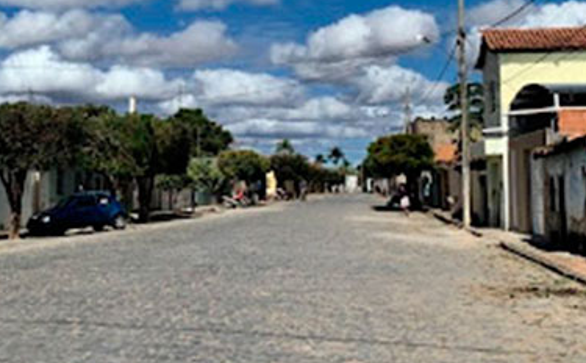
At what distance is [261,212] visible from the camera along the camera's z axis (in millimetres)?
70323

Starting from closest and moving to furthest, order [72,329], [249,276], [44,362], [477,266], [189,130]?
1. [44,362]
2. [72,329]
3. [249,276]
4. [477,266]
5. [189,130]

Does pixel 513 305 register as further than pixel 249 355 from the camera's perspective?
Yes

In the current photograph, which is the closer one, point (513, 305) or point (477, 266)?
point (513, 305)

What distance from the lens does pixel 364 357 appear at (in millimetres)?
11154

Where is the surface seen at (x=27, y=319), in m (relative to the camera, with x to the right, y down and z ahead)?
(-3.48, 1.80, 13.94)

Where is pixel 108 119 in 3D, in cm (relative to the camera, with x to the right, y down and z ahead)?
(-860, -289, 4896)

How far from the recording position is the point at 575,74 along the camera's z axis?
44072mm

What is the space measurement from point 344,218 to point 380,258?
2949 cm

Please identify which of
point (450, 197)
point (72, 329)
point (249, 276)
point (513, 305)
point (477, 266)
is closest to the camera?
point (72, 329)

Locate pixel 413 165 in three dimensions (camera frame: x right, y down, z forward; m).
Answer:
(8.65, -1.19, 75.46)

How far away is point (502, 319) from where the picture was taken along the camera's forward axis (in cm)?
1453

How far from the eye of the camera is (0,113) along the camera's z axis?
1439 inches

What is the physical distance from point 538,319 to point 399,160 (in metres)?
61.1

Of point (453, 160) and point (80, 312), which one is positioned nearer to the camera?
point (80, 312)

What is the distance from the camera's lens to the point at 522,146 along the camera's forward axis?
126 ft

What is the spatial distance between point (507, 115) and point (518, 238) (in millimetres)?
7325

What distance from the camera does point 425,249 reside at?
3068 centimetres

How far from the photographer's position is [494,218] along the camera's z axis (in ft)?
152

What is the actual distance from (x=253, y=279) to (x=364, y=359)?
873 centimetres

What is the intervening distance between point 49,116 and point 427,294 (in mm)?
22952

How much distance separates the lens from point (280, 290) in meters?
17.7

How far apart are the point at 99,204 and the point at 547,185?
19.7 meters
